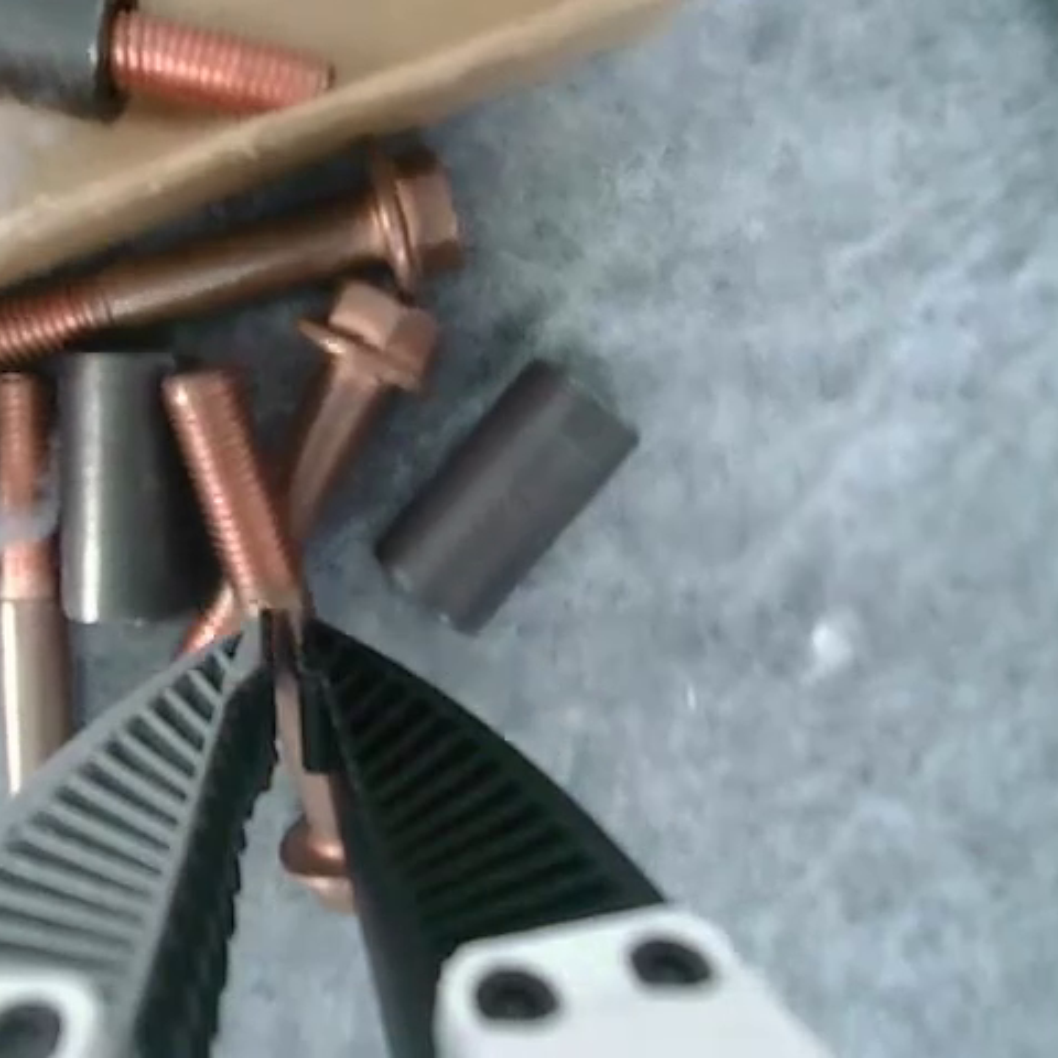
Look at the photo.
The true length of the loose sleeve at pixel (510, 499), not its pixel size, is 1.5 inches.
Measured across, the loose sleeve at pixel (510, 499) comes to 0.7 inches.
Taking depth into account, the loose sleeve at pixel (510, 499) and the copper bolt at pixel (230, 474) are 1.5 inches apart.
